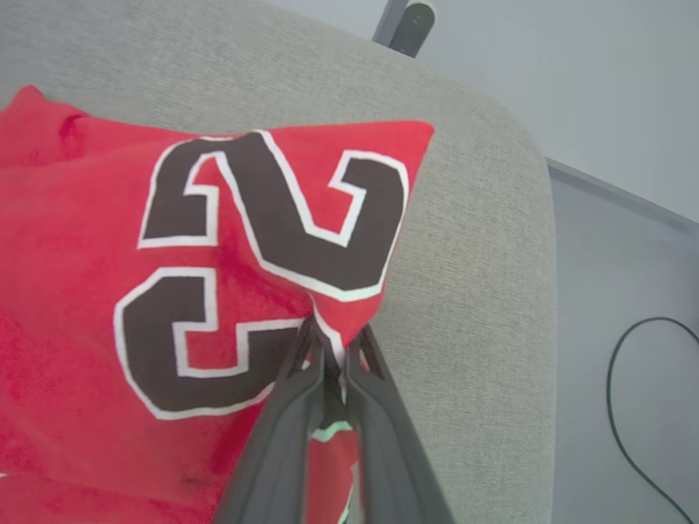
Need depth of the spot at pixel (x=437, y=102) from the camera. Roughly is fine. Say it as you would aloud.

Three hundred four millimetres

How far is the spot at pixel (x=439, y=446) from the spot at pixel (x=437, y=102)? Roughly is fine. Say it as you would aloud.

Two hundred fifty-nine millimetres

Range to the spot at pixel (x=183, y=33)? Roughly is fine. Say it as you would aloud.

Two hundred forty-two millimetres

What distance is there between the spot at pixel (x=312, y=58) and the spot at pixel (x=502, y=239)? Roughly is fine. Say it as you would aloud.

One hundred ninety-eight millimetres

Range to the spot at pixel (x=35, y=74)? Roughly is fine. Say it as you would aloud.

One hundred ninety-four millimetres

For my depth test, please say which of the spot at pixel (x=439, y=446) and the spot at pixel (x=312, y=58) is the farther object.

The spot at pixel (x=312, y=58)

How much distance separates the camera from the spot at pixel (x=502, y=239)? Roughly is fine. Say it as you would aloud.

Two hundred eighteen millimetres

